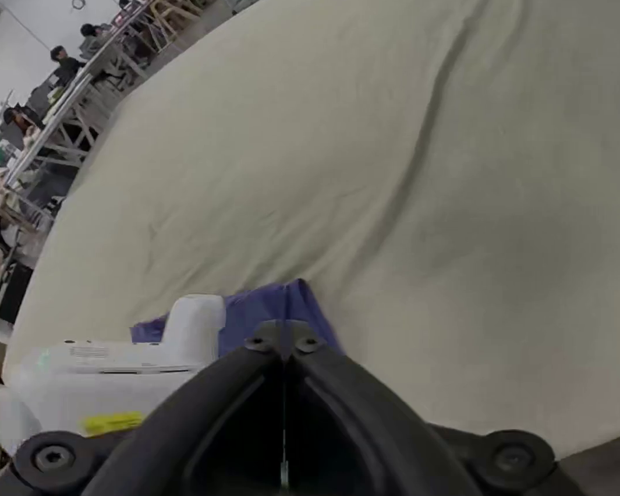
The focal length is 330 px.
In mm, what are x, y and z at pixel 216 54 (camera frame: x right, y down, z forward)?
(-320, -661, 972)

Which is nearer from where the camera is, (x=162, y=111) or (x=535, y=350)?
(x=535, y=350)

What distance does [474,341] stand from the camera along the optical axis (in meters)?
0.27

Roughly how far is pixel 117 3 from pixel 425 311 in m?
8.34

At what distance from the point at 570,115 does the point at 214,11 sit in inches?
192.12

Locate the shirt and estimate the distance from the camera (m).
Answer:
(268, 307), 0.385 m

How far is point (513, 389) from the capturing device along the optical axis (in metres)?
0.24

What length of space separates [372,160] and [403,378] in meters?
0.27

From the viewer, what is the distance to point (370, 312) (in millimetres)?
337

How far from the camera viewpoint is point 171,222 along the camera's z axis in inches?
23.70

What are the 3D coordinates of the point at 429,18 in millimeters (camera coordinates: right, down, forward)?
(230, -401, 475)

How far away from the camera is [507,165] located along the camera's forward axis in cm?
31.5

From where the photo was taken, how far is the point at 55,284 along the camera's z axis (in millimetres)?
812

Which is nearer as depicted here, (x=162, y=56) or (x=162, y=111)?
(x=162, y=111)

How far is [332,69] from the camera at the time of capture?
555mm

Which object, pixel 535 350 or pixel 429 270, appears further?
pixel 429 270

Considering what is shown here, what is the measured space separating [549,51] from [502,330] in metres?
0.37

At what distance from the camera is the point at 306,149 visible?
492 millimetres
